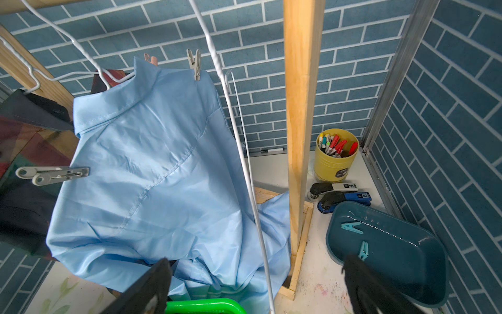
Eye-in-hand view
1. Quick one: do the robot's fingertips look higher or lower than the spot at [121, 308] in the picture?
In the picture, the robot's fingertips appear higher than the spot at [121, 308].
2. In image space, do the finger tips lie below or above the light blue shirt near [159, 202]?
In the 2D image, the finger tips are below the light blue shirt near [159, 202].
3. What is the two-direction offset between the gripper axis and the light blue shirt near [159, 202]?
The sideways and vertical offset from the gripper's axis to the light blue shirt near [159, 202] is 18.3 cm to the left and 12.8 cm down.
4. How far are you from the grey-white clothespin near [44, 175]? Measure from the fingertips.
25.3 cm, roughly.
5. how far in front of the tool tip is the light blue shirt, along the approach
That'd be 20.8 cm.
